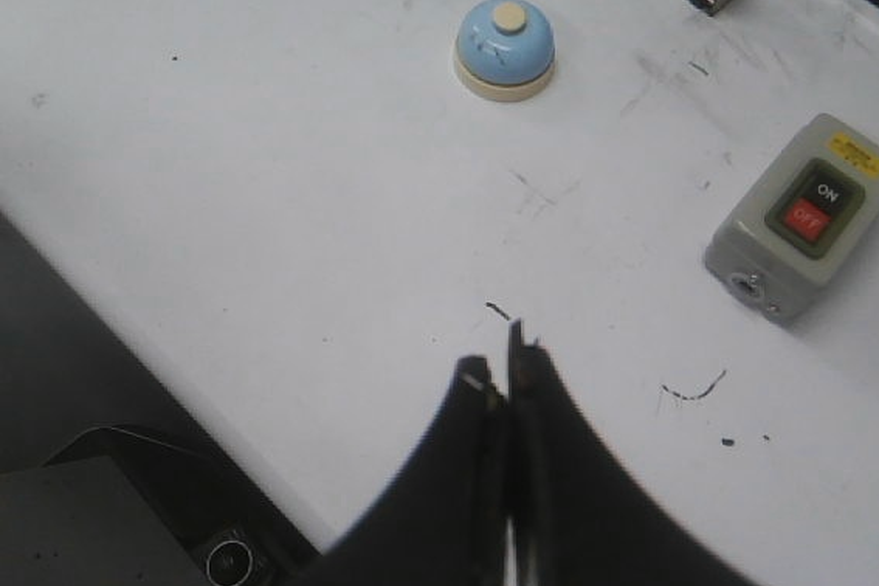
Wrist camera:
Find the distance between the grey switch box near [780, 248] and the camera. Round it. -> roughly 0.37 m
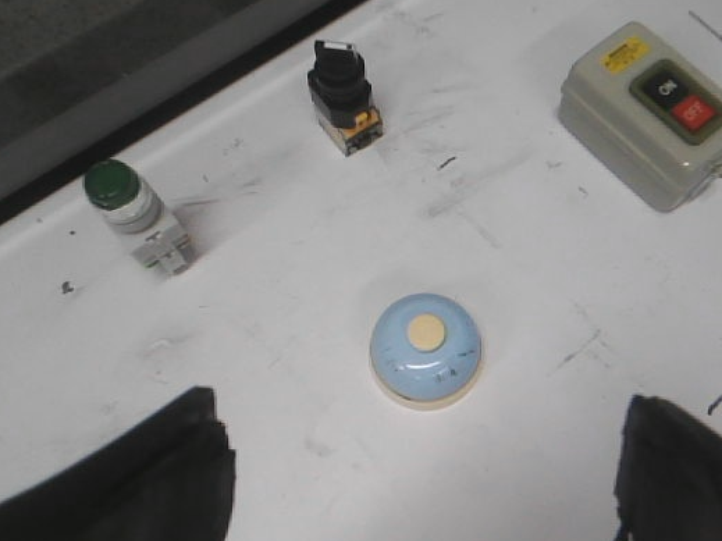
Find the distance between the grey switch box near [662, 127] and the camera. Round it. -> roughly 0.38 m
